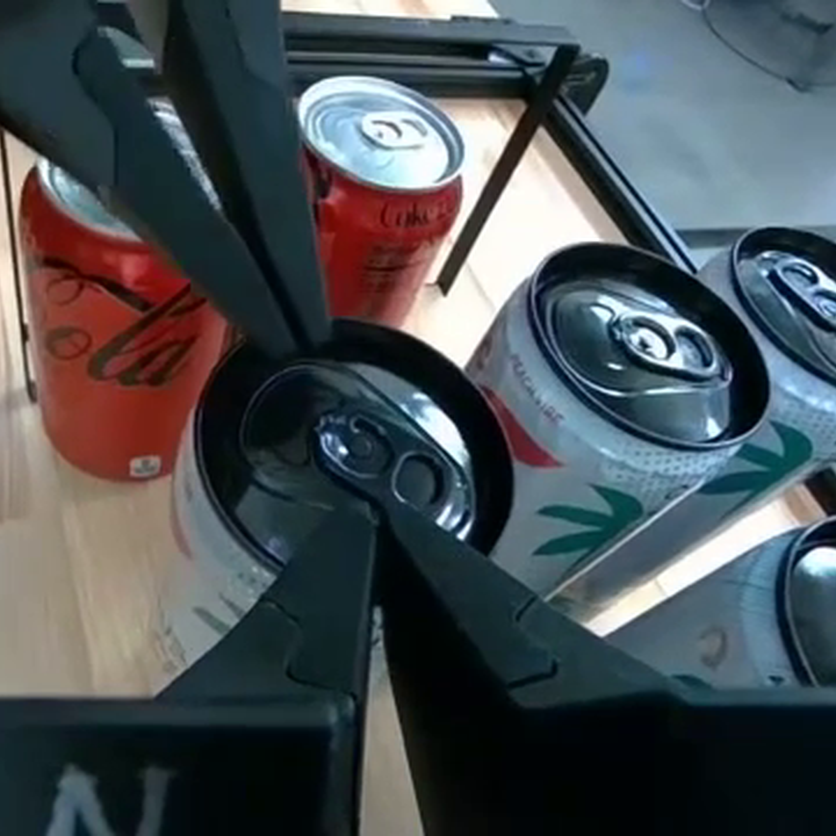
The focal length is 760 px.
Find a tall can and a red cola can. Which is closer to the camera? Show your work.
Tall can: pixel (616, 372), depth ≈ 14.9 cm
Red cola can: pixel (126, 326), depth ≈ 20.4 cm
Comparison: 14.9 < 20.4
Closer: tall can
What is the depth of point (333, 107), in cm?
23.1
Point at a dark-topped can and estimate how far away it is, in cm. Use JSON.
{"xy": [256, 498], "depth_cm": 11.6}
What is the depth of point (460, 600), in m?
0.074
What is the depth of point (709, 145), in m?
2.318
